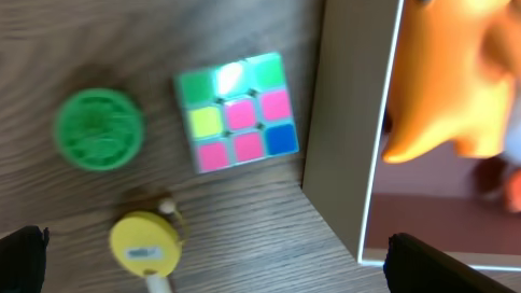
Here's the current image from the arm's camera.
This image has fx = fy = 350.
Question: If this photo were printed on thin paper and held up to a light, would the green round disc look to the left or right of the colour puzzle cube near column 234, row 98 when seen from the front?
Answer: left

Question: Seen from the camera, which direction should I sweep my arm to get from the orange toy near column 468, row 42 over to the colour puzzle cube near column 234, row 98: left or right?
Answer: left

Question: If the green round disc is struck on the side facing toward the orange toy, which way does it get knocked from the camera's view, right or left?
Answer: left

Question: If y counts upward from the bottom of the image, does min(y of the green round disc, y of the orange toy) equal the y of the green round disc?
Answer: yes

